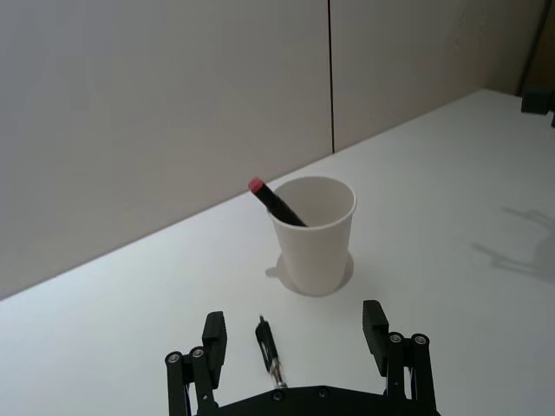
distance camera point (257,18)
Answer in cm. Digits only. 43.0
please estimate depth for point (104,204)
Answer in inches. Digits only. 17.0
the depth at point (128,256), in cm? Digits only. 45.9
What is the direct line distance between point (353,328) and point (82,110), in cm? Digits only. 37.7
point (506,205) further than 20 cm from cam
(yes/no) Yes
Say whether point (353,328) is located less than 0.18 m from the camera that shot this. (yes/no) No
